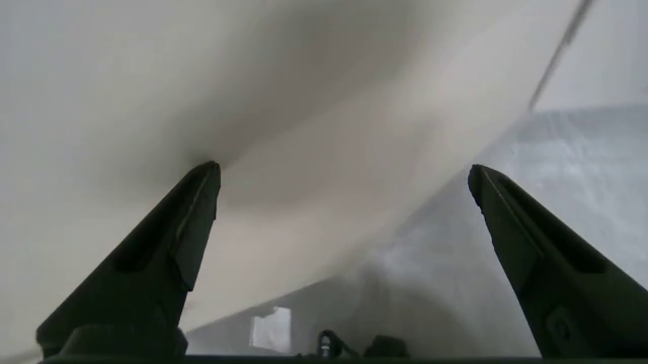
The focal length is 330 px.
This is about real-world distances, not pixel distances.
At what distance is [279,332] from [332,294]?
0.166 meters

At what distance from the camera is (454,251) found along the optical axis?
2.102 feet

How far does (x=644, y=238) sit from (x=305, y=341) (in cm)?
64.9

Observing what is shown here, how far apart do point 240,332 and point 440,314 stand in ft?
1.595

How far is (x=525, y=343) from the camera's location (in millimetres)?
563

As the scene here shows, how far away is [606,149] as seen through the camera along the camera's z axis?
0.561 m

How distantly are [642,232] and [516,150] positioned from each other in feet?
0.731

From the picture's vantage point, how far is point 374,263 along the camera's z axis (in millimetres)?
704

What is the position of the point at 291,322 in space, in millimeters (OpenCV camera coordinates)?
(-71, 326, 767)

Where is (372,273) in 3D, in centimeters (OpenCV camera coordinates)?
(10.6, 19.6, 70.3)

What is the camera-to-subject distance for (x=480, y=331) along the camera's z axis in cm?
59.8

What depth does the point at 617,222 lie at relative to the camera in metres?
0.541

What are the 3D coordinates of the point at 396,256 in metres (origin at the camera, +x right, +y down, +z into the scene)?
(0.154, 0.155, 0.686)

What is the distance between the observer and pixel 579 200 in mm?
568

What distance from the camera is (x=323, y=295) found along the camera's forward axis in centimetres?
74.1

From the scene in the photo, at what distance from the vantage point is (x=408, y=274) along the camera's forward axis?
670mm

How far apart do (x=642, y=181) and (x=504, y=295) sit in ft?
0.944
